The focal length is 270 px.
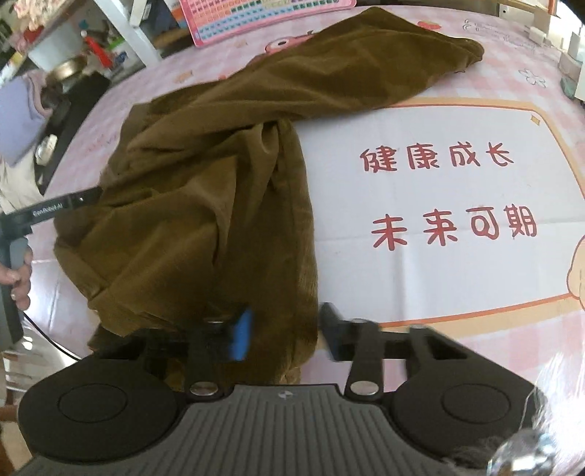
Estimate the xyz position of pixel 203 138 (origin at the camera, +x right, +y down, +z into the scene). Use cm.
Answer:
(-6.5, -8.5, 20.2)

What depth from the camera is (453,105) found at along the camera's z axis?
19.9 cm

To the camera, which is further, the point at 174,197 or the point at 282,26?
the point at 282,26

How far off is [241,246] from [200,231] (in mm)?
27

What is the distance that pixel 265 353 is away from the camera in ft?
0.446

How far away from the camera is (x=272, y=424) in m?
0.046

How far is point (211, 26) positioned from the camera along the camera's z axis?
1.244ft

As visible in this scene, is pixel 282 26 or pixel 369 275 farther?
pixel 282 26

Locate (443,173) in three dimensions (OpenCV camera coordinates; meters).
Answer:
(0.122, -0.054, 0.178)

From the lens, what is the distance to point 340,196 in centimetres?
19.7

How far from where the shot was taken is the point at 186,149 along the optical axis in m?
0.198

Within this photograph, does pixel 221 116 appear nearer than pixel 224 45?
Yes

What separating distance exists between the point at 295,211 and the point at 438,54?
0.233m

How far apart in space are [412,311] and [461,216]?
0.076 metres

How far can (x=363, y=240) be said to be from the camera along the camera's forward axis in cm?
17.9

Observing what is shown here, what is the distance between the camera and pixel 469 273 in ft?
0.481

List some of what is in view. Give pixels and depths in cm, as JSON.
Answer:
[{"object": "trousers", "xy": [219, 165], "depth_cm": 18.3}]

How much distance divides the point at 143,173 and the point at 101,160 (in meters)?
0.254
